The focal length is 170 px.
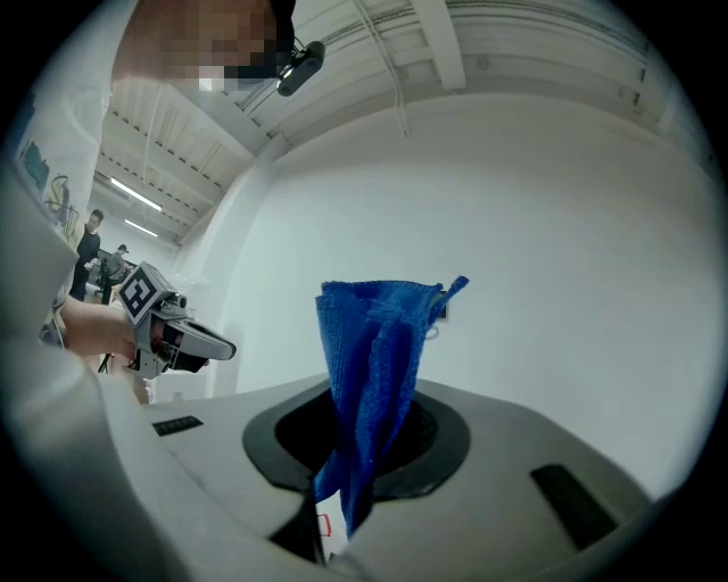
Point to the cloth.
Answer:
(375,376)

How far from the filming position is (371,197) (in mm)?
805

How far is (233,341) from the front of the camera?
0.98 metres

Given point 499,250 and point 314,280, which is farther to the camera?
point 314,280

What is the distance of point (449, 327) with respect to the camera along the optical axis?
48.1cm

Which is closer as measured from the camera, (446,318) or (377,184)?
(446,318)

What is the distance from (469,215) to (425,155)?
47.4 cm

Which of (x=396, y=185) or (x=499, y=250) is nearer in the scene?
(x=499, y=250)

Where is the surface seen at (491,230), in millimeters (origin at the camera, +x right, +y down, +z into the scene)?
(449, -202, 503)

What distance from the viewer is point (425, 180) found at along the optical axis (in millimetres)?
694

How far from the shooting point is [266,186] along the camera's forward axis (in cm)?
144.5

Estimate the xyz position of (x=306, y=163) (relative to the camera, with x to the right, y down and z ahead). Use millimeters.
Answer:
(-525, -1151, 1340)

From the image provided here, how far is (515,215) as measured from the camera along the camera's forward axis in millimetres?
472

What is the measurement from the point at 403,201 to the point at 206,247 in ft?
5.09

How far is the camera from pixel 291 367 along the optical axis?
694mm

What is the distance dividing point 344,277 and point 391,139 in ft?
3.28

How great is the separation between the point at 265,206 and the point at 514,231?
181.8 centimetres

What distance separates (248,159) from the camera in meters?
1.30
